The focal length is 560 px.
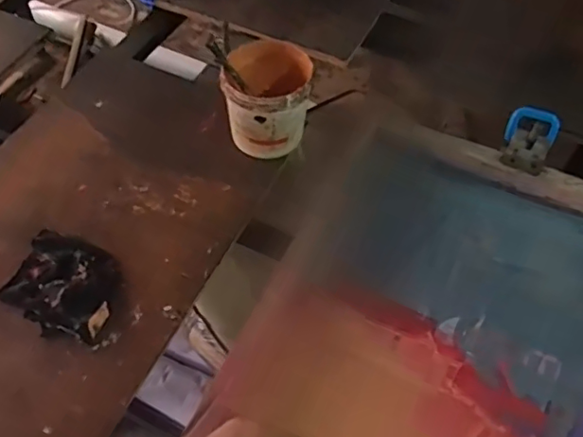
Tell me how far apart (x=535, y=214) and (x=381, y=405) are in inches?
14.28

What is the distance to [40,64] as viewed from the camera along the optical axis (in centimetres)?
229.7

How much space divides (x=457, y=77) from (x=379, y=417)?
2.545ft

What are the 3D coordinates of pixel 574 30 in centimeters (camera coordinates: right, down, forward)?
(50.8, -33.8, 103.8)

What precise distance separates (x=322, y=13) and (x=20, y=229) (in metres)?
0.74

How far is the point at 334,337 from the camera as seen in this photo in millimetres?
671

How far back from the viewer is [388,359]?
0.67 m

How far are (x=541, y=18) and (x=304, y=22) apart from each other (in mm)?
448

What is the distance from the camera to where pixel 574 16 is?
1041mm

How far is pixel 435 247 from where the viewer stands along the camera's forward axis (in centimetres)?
75.9

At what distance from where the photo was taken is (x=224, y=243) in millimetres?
753

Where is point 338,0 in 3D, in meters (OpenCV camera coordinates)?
(0.098, -0.461, 1.193)

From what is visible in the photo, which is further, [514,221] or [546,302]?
[514,221]

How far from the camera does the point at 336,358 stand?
0.66 metres

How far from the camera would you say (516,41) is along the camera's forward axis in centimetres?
110.4

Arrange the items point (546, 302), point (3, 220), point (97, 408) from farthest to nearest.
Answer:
point (3, 220), point (546, 302), point (97, 408)

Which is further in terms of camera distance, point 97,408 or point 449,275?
point 449,275

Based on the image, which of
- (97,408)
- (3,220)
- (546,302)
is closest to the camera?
(97,408)

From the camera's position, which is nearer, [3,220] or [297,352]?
[297,352]

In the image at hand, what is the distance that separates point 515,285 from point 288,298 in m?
0.29

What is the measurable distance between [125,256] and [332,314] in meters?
0.28

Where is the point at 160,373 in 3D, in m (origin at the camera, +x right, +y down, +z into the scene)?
(-0.316, 0.372, 1.337)

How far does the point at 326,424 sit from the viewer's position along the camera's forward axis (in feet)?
2.05
